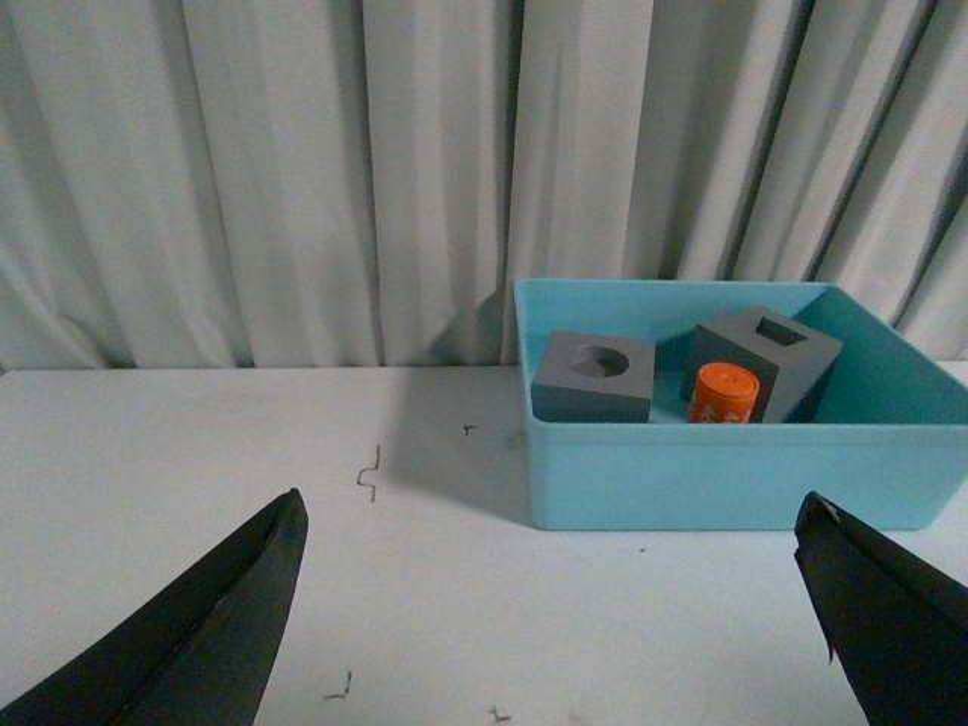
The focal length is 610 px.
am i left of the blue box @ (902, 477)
yes
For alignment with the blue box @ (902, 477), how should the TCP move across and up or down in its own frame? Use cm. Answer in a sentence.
The gripper should go 27.6 centimeters to the right and 19.6 centimeters down.
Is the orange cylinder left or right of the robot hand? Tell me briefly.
That's right.
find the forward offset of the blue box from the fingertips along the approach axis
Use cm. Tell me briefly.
Something like 23.9 centimeters.
